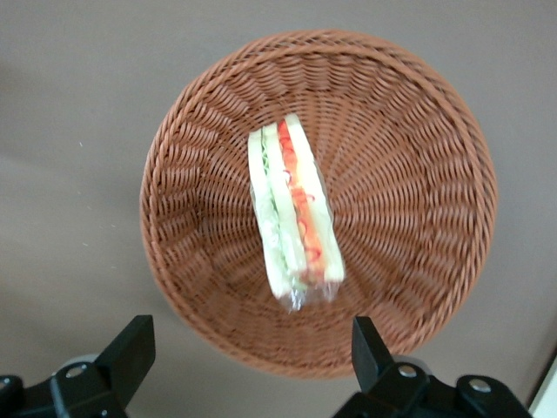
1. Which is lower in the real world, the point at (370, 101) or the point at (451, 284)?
point at (370, 101)
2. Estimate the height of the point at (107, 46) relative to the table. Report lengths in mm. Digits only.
0
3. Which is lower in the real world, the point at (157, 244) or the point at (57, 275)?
point at (57, 275)
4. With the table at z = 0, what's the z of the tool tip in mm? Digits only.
175
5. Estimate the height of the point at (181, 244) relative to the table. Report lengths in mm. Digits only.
31
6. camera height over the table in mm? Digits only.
326
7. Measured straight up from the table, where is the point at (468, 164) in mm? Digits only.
51
